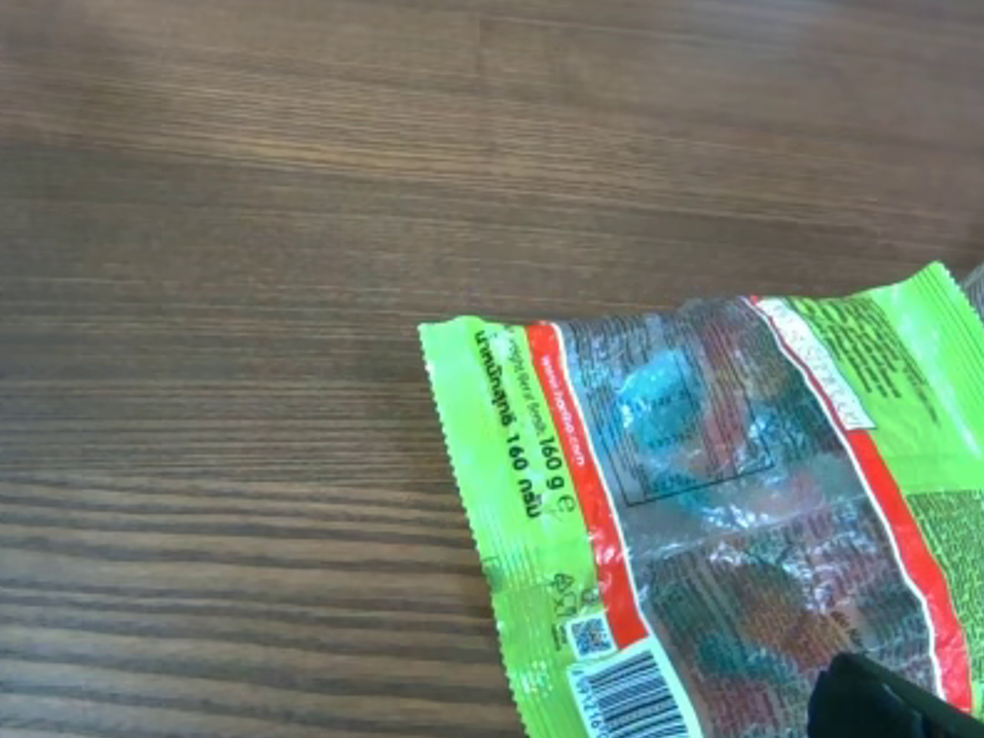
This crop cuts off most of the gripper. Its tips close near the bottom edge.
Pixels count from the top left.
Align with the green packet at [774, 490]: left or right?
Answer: right
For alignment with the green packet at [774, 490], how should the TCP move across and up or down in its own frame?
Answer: 10 centimetres to the right and 4 centimetres down
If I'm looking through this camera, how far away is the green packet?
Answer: 21 centimetres
